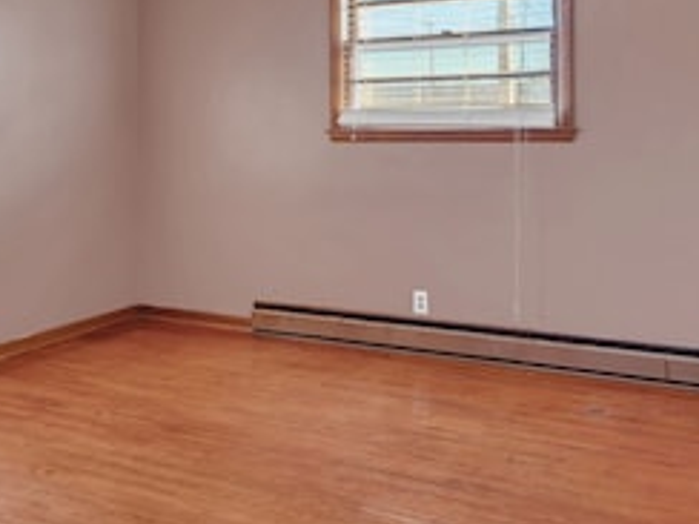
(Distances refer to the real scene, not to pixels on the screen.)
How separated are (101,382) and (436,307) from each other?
177cm

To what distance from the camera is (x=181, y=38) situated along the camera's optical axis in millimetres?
5350

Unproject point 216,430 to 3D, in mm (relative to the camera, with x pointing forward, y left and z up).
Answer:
(3728, 551, -681)

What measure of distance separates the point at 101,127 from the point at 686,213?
11.3 ft

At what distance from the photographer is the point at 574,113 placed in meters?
4.21

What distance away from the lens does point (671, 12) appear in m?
3.92

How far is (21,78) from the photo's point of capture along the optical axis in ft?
15.5

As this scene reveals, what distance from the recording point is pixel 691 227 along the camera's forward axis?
13.2 feet

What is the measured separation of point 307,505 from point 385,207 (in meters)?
2.14

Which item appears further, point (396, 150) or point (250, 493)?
point (396, 150)

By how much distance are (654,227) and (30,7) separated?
3558 mm

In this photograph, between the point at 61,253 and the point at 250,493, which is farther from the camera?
the point at 61,253

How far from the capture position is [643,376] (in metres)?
4.20

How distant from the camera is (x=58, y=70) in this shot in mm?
4967

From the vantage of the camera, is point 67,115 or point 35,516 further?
point 67,115

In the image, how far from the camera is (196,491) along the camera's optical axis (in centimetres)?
314

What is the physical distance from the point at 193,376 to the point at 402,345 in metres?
1.14

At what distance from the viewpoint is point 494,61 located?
4402 mm

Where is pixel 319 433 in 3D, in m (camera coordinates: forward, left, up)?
(3.68, 0.12, -0.69)

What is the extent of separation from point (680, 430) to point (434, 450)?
1040 mm

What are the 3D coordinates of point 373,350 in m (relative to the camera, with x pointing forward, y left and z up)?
(4.92, -0.14, -0.47)
